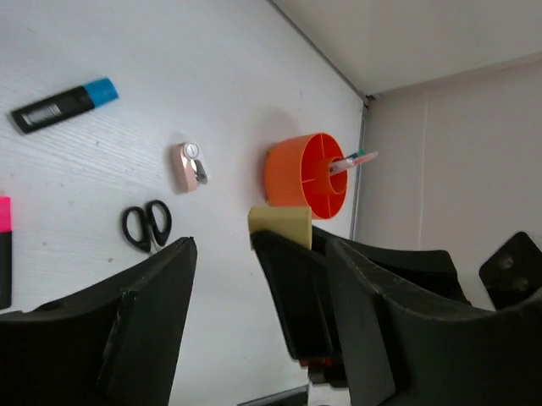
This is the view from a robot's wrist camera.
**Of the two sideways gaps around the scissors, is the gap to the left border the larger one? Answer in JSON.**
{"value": "no"}

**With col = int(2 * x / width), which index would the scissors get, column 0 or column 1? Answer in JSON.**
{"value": "column 0"}

